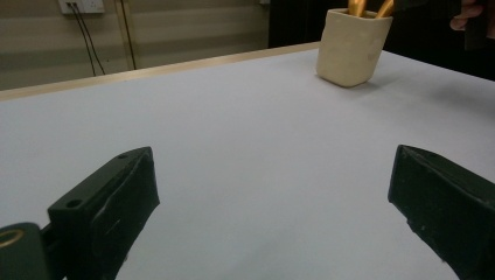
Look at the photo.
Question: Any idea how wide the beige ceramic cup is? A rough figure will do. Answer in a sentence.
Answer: The width of the beige ceramic cup is 9 centimetres.

